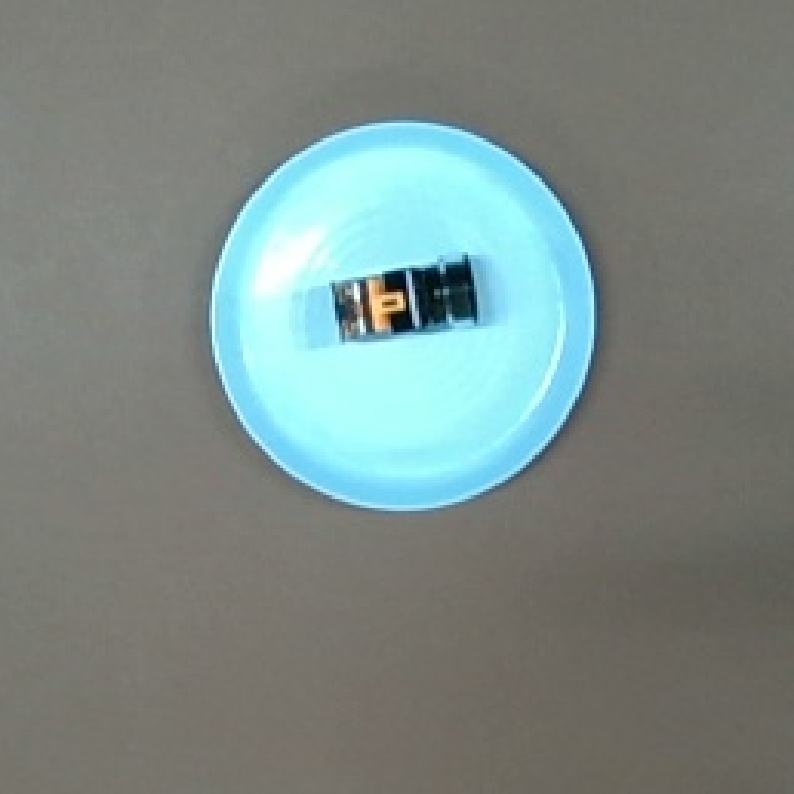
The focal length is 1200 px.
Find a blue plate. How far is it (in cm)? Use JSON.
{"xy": [432, 420], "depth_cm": 59.3}
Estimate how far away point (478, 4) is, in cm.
56.6
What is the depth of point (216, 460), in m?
0.610
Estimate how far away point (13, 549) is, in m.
0.624
